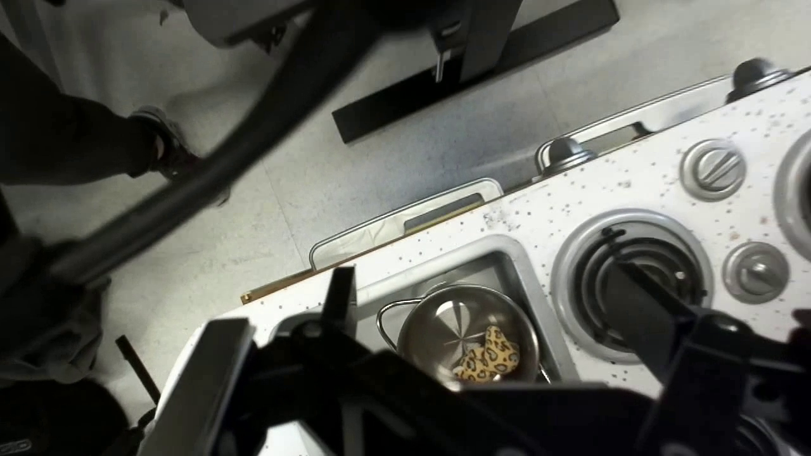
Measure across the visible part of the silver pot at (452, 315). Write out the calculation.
True span ≈ 14.1 cm
Edges: (380, 332), (535, 332)
Span in pixels = 535 - 380 = 155 px
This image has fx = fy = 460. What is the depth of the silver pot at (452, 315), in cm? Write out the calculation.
Depth = focal length * true span / span in pixels = 460 * 14.1 / 155 = 41.8 cm
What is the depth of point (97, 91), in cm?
98.6
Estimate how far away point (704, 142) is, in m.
0.39
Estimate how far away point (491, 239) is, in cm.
40.4
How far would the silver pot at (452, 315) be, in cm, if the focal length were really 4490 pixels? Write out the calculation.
Depth = focal length * true span / span in pixels = 4490 * 14.1 / 155 = 408.4 cm
